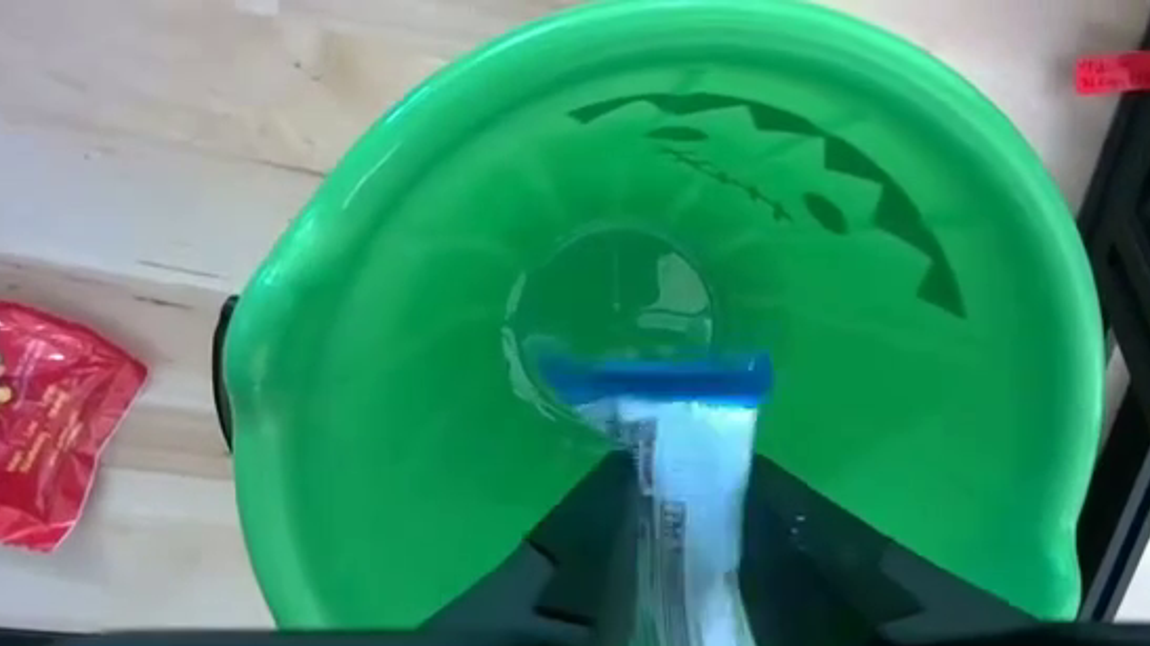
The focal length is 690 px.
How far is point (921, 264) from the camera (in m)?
0.16
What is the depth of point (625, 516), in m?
0.08
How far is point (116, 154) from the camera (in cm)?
21.5
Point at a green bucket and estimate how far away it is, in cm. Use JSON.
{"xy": [688, 177], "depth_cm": 18.2}
